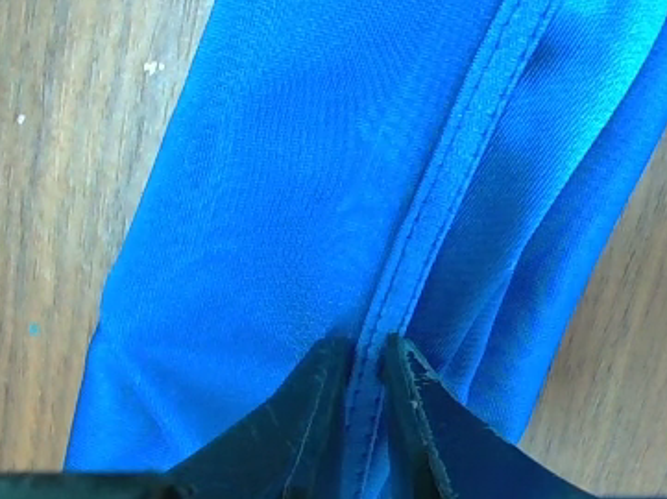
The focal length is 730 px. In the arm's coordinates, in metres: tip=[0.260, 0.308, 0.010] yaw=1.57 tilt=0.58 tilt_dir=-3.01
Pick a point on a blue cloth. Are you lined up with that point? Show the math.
Blue cloth: pixel (472, 4)
Spot straight below the gripper: (362, 353)
Gap right in the image ≈ 0.019 m
Gap up in the image ≈ 0.067 m
Image right, in the arm's axes = (cos(yaw), sin(yaw)) = (cos(1.57), sin(1.57)) = (0.001, 1.000)
Image up, in the arm's axes = (-sin(yaw), cos(yaw)) = (-1.000, 0.001)
Move = gap right · image right + gap up · image up = 0.019 · (0.001, 1.000) + 0.067 · (-1.000, 0.001) = (-0.067, 0.019) m
Goal = tip + move = (0.260, 0.308) + (-0.067, 0.019) = (0.193, 0.327) m
Distance to move = √((-0.067)² + 0.019²) = 0.070 m
Lined up (within 0.02 m)? 0.070 ≥ 0.02, so no
